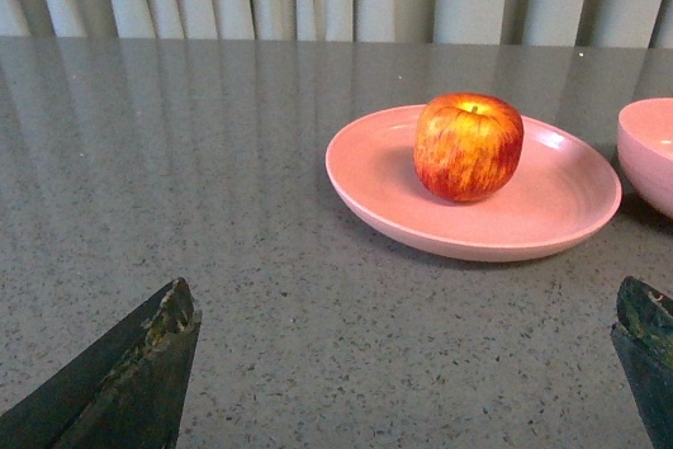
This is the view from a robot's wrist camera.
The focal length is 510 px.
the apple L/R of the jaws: right
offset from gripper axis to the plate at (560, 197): 13.7 centimetres right, 11.7 centimetres down
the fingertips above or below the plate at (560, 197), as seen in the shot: below
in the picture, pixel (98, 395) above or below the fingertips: below
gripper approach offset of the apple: 19.6 centimetres
